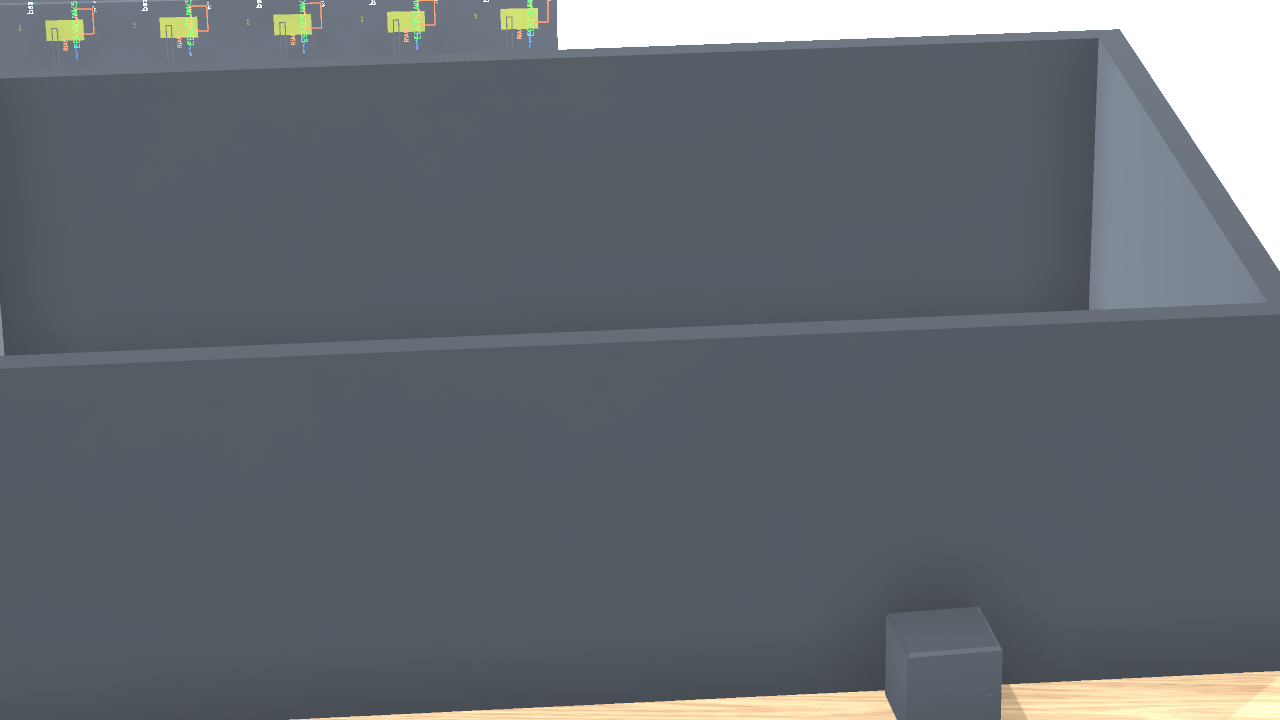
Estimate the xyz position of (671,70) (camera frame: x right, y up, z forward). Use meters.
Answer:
(0.016, 0.149, 1.966)

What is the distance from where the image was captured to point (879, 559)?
5.421ft

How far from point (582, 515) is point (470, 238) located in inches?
15.27

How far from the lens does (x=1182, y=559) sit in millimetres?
1665

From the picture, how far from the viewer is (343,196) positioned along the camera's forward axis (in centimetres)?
197.8

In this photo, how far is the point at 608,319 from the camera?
6.615 ft

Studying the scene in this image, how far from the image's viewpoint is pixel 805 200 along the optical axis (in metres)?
2.000

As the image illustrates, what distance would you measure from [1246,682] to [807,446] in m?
0.227

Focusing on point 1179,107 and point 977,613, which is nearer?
point 977,613

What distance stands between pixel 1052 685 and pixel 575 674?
0.689 feet

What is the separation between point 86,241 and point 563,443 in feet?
1.469

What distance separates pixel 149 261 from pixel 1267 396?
62.9 cm

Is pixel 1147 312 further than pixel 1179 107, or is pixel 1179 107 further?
pixel 1179 107

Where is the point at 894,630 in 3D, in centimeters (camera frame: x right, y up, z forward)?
(10.9, -11.6, 164.1)

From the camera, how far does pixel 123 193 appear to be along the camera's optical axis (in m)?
1.967

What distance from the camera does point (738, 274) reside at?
79.24 inches

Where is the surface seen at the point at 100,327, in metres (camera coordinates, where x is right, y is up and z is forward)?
(-0.281, 0.017, 1.994)

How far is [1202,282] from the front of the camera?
1.761m

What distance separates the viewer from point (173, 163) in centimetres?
196.3

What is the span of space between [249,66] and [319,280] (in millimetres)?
121
